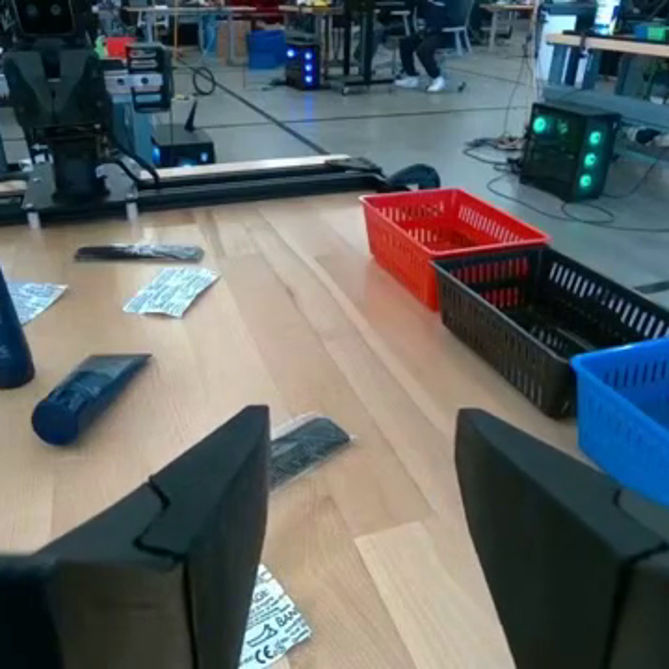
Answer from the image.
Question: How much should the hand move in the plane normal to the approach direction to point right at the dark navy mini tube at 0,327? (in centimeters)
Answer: Move the gripper 21.1 centimeters left and 7.8 centimeters down.

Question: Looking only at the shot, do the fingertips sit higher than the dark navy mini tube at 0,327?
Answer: No.

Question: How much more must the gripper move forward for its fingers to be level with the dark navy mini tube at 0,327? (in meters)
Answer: Roughly 0.264 meters ahead of the tips.

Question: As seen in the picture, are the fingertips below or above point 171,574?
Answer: The fingertips appear above point 171,574 in the picture.

